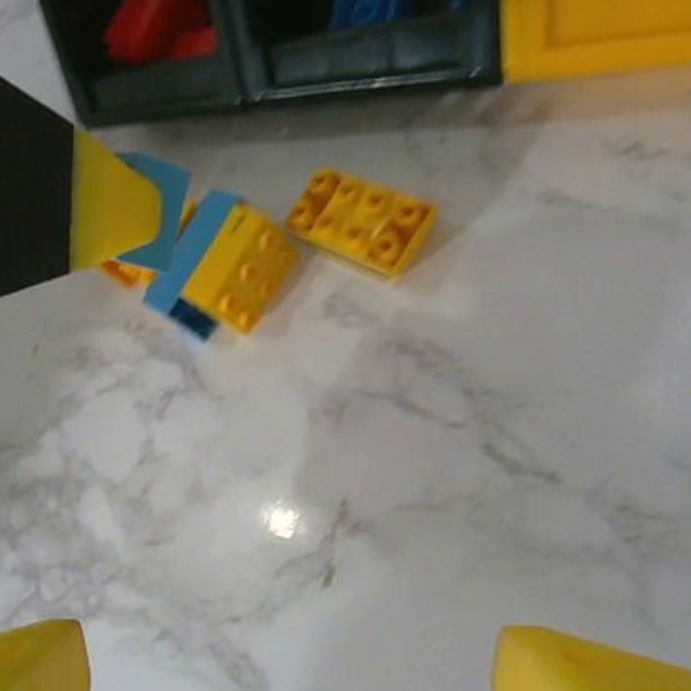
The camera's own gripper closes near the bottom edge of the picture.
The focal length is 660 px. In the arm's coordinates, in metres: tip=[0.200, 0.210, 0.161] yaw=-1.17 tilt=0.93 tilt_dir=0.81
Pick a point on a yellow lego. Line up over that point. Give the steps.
Yellow lego: at (374, 224)
Going straight down, the gripper lands at: (506, 669)
Offset right in the image ≈ -0.028 m
Offset up in the image ≈ 0.169 m
Image right, in the arm's axes = (cos(yaw), sin(yaw)) = (cos(-1.17), sin(-1.17)) = (0.390, -0.921)
Image up, in the arm's axes = (-sin(yaw), cos(yaw)) = (0.921, 0.390)
Move = offset right × image right + offset up × image up = -0.028 × (0.390, -0.921) + 0.169 × (0.921, 0.390) = (0.145, 0.092) m
Target = tip + move = (0.200, 0.210) + (0.145, 0.092) = (0.345, 0.302) m
Length of the move = √(0.145² + 0.092²) = 0.172 m
Lined up before the move (within 0.02 m)? 0.172 ≥ 0.02, so no
